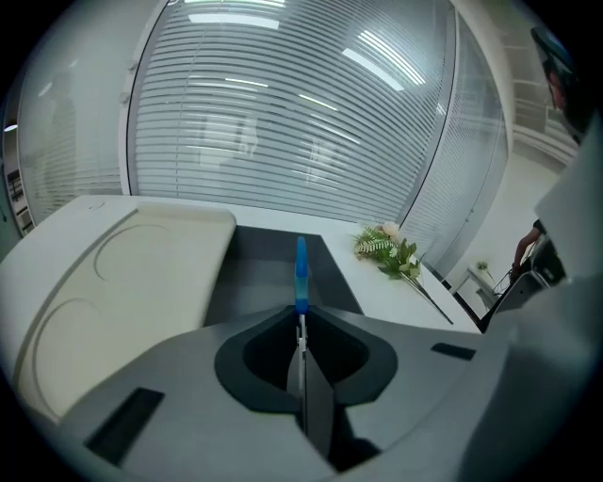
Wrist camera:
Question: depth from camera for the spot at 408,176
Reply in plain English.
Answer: In camera coordinates, the spot at 408,176 has a depth of 52.3 centimeters.

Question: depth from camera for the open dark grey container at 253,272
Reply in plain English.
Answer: In camera coordinates, the open dark grey container at 253,272 has a depth of 19.4 centimeters.

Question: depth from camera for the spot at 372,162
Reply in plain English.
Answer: In camera coordinates, the spot at 372,162 has a depth of 45.0 centimeters.

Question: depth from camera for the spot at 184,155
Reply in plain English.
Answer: In camera coordinates, the spot at 184,155 has a depth of 28.8 centimeters.

